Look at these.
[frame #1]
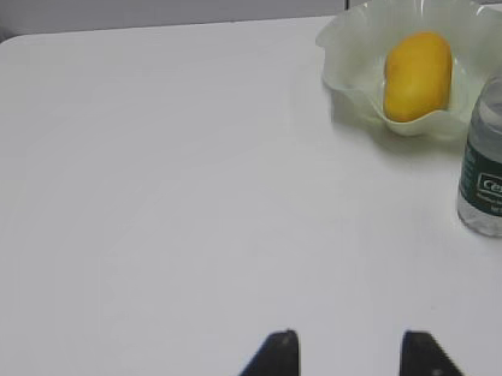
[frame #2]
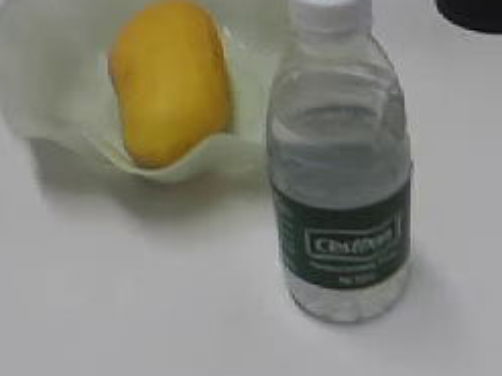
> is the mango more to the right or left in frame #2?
left
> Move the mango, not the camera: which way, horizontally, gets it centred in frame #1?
left
